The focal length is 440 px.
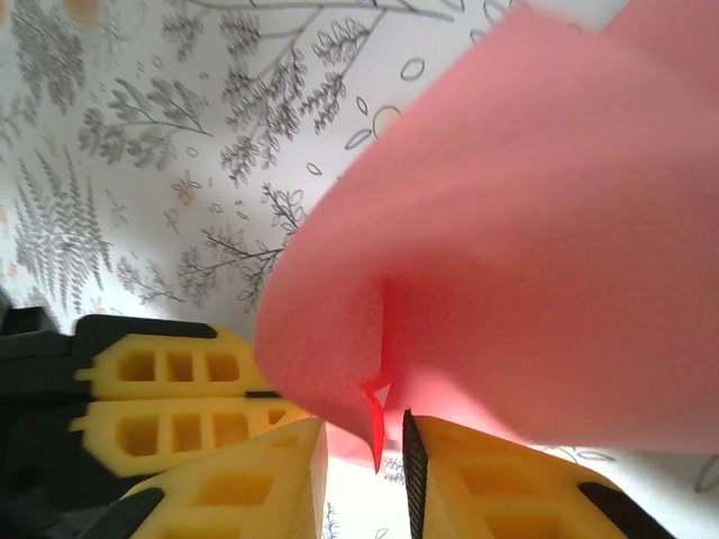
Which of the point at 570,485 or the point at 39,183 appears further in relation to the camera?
the point at 39,183

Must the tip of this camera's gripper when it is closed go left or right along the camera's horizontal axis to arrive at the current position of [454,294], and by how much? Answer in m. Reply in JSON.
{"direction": "right", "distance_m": 0.021}

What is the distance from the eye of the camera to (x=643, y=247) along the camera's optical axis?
8.0 centimetres

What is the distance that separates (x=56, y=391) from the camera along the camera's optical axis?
0.107m

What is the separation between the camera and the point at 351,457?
142 millimetres

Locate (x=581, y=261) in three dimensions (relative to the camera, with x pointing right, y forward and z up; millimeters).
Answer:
(43, 86, 2)

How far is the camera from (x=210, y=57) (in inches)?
5.69

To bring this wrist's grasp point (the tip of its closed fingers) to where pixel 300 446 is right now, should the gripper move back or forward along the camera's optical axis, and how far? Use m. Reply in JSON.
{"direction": "back", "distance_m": 0.018}

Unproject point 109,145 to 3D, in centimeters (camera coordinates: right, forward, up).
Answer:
(-11.6, 19.9, 5.7)

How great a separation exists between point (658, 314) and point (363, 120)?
0.260ft

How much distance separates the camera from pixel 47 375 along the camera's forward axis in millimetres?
109

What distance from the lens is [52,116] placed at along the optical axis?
231 millimetres

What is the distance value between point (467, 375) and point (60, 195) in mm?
250

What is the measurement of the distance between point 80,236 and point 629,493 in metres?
0.267

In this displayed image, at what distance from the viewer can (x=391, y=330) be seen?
117 millimetres

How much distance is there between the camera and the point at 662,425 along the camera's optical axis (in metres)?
0.085

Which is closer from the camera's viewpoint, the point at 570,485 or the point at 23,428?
the point at 570,485

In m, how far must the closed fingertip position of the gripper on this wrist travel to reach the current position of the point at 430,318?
0.032

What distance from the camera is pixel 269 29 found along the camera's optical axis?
126 mm

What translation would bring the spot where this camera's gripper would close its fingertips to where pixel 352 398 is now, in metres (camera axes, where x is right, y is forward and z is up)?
(-0.004, 0.023, 0.001)

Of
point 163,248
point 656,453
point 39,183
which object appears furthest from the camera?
point 39,183

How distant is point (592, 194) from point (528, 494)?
55mm

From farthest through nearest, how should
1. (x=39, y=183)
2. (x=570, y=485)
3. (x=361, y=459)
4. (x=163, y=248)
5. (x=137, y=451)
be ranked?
(x=39, y=183) → (x=163, y=248) → (x=361, y=459) → (x=137, y=451) → (x=570, y=485)

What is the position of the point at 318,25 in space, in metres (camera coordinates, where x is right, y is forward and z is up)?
(-0.012, 0.116, 0.065)

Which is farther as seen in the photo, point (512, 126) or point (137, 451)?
point (137, 451)

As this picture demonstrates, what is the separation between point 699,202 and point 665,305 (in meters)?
0.019
